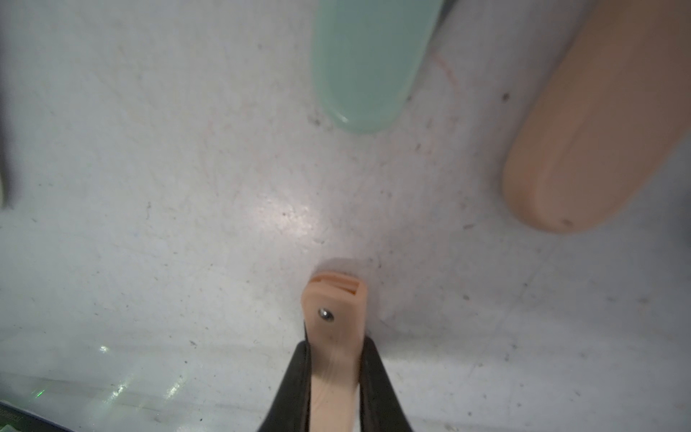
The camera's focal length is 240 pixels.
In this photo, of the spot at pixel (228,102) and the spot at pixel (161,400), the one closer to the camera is the spot at pixel (228,102).
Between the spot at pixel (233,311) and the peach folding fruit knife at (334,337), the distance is 47mm.
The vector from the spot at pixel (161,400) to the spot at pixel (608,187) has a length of 239mm.
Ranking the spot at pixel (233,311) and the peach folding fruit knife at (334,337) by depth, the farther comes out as the spot at pixel (233,311).
